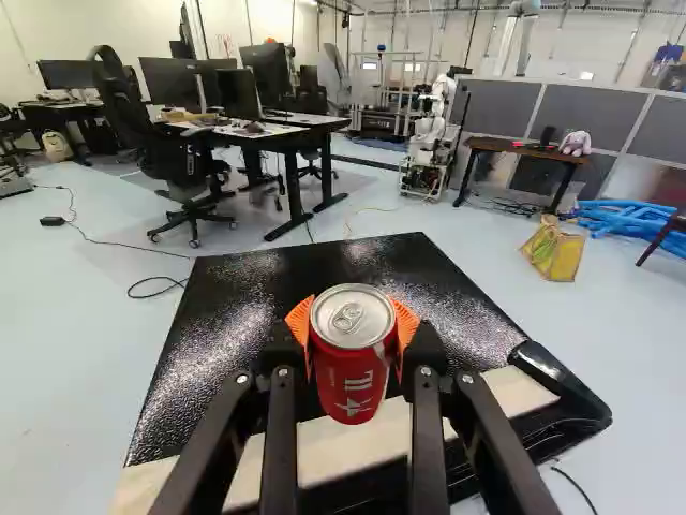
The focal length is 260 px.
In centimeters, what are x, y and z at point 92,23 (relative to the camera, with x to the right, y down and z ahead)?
(-386.8, -363.7, 351.8)

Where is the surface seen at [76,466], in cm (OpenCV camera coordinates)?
(-93.7, 67.0, 81.7)

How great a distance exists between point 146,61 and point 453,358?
3043mm

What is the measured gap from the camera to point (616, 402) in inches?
43.01

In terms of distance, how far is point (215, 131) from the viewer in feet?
5.508

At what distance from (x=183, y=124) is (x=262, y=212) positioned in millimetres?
931

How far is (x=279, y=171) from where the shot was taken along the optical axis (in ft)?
11.595

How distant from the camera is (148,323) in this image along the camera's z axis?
1331 mm

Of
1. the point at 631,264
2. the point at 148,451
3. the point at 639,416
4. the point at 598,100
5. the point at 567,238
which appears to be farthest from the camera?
the point at 598,100

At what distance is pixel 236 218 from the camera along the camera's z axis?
238.6 centimetres

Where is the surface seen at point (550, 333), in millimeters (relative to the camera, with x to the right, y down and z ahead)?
(1091, 359, 1411)

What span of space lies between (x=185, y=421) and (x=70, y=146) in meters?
5.662

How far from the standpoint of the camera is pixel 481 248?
7.027 ft

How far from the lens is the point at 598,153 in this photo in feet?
8.334

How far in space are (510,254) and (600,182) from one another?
5.413 ft

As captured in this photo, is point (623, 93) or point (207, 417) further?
point (623, 93)

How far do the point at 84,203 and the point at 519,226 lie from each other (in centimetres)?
435.3

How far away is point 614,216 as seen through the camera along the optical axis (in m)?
2.405

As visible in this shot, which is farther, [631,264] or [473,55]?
[473,55]

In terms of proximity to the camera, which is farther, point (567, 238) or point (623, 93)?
point (623, 93)

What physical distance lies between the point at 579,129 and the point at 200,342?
3.622 metres

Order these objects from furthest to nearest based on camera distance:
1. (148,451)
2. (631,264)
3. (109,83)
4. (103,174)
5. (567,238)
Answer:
(103,174) > (631,264) > (567,238) > (109,83) > (148,451)

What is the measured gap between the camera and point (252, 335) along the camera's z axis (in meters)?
0.333
